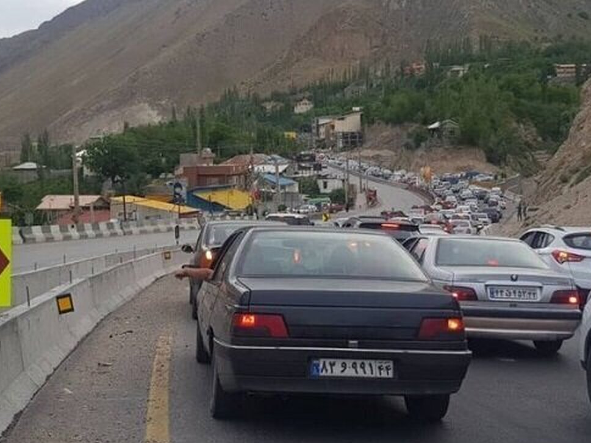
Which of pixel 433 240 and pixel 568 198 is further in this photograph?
pixel 568 198

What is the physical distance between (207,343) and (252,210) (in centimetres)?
6565

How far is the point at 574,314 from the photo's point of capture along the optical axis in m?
11.7

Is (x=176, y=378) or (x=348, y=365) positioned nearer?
(x=348, y=365)

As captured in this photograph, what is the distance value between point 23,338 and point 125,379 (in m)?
1.28

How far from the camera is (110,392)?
972 centimetres

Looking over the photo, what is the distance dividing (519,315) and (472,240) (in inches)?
75.8

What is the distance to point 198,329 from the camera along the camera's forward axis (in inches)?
438

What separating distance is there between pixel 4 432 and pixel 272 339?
2.06 meters

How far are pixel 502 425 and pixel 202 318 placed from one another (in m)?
3.17

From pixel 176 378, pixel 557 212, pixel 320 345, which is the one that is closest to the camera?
pixel 320 345

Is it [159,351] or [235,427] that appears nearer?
[235,427]

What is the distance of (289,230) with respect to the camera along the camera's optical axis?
361 inches

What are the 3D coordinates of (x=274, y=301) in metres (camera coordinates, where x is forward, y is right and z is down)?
(7.53, -0.14, 0.56)

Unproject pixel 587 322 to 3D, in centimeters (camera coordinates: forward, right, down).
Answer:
(846, 227, 79)

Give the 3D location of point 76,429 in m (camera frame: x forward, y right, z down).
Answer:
(8.07, -1.64, 1.55)

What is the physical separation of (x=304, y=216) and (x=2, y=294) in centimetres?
2538

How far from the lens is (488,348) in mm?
12875

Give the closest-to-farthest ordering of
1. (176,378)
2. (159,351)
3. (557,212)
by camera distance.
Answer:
(176,378), (159,351), (557,212)

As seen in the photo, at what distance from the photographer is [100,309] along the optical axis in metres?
17.0

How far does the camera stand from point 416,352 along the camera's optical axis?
24.4 ft

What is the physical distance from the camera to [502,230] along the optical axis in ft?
191

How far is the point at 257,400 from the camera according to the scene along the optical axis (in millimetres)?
9123
